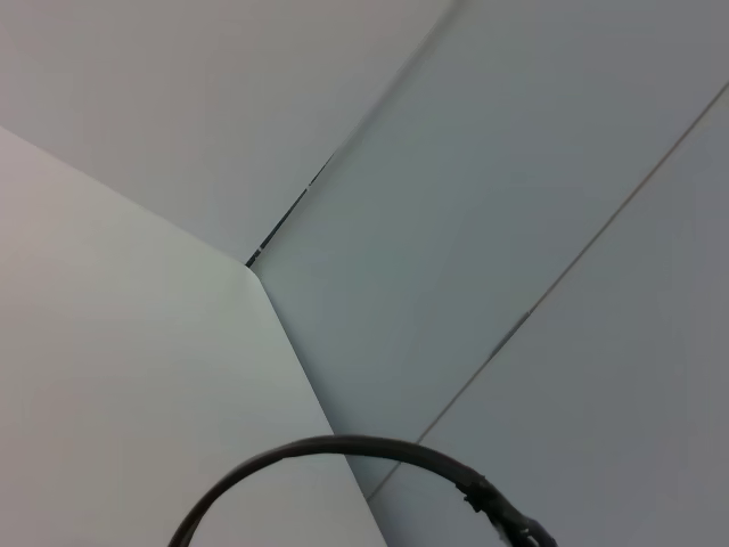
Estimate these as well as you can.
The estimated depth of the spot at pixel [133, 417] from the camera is 43.9 cm.
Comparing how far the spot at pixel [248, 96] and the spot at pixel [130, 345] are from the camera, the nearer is the spot at pixel [130, 345].
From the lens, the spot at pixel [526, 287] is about 55.7 cm away.
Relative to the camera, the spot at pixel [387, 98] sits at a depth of 82.6 cm.
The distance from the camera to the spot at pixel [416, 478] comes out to 55.3 cm.
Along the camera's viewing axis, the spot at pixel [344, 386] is 66.0 cm out.
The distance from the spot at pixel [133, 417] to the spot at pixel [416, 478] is 22.9 cm.
